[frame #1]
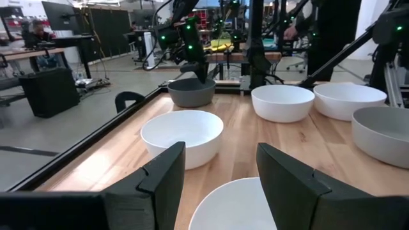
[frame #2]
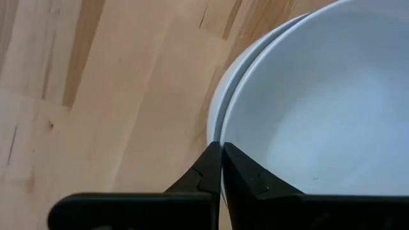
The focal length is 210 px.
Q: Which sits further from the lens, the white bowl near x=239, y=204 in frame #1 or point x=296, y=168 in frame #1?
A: The white bowl near x=239, y=204 in frame #1
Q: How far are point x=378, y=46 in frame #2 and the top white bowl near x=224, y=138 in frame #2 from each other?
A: 110 millimeters
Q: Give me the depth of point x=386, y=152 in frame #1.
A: 348 millimeters
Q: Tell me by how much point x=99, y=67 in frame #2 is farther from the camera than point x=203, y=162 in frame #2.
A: 66 millimeters
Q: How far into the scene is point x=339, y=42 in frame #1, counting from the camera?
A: 1417 millimeters
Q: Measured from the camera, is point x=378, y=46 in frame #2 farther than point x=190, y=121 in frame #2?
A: No
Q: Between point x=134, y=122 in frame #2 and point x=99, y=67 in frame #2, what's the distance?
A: 47 millimeters
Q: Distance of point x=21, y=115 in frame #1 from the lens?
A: 3182 millimeters
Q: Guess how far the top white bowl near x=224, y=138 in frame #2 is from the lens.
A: 113 millimeters
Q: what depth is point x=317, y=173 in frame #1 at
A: 71 millimeters
